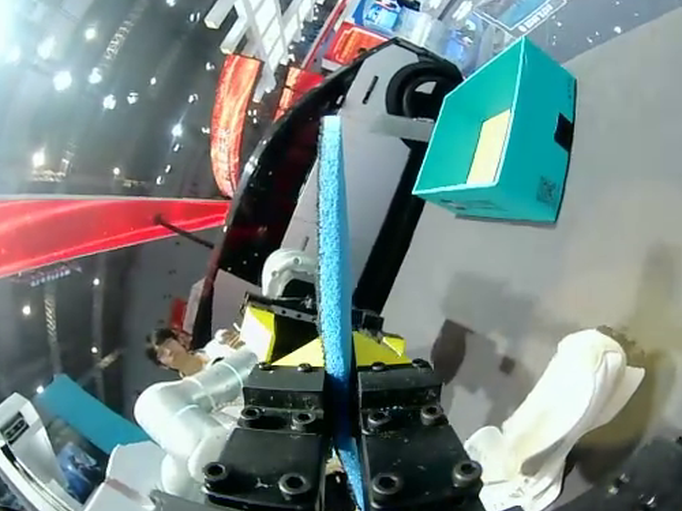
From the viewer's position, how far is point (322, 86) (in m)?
2.446

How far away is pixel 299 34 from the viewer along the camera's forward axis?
5.175 m

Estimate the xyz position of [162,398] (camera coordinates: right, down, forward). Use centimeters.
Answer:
(-33.0, 27.7, 41.9)

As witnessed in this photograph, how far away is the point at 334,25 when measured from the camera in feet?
17.050

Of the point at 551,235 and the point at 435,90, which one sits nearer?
the point at 551,235

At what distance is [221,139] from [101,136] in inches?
99.62

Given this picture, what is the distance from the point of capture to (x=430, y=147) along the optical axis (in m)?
0.684

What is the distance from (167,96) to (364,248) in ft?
15.934

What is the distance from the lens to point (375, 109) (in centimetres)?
252.5

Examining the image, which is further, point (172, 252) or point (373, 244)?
point (172, 252)

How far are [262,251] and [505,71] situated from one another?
2617 mm

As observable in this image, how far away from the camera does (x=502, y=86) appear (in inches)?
19.01

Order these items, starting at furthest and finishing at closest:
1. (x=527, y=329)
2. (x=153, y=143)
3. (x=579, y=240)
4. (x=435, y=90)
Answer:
(x=153, y=143), (x=435, y=90), (x=527, y=329), (x=579, y=240)

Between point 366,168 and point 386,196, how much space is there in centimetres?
33.7

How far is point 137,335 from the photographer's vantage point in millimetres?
5185

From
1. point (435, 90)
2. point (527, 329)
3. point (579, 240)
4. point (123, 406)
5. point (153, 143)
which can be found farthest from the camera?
point (123, 406)

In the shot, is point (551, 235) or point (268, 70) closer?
point (551, 235)

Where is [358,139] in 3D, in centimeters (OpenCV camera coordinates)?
(16.0, -108.7, 256.5)

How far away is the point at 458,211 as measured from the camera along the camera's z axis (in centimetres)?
66.1

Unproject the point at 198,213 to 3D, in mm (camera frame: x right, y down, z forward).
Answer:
(-3056, -860, 5629)

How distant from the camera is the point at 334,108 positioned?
2.520m

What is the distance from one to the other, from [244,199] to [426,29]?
5046 millimetres

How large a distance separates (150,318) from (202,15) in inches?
256.13
